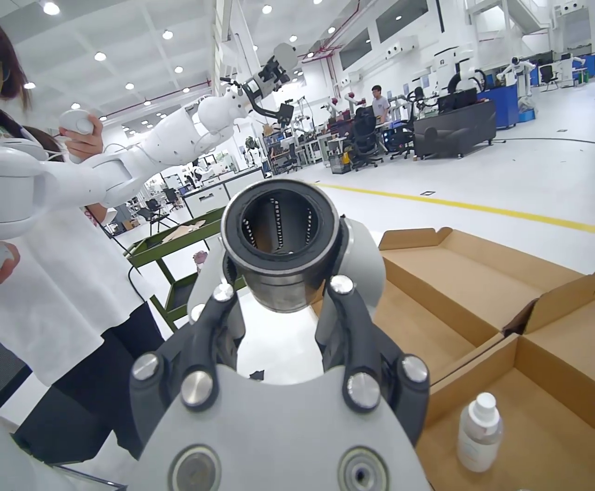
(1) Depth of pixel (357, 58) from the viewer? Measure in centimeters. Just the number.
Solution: 616.2
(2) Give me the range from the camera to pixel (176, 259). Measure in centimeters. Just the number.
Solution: 309.5
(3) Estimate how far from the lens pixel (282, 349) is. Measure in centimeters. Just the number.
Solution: 48.5
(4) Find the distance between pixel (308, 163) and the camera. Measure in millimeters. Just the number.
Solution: 6115
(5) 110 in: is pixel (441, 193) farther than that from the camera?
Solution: no
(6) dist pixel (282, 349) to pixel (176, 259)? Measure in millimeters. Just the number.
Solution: 3036
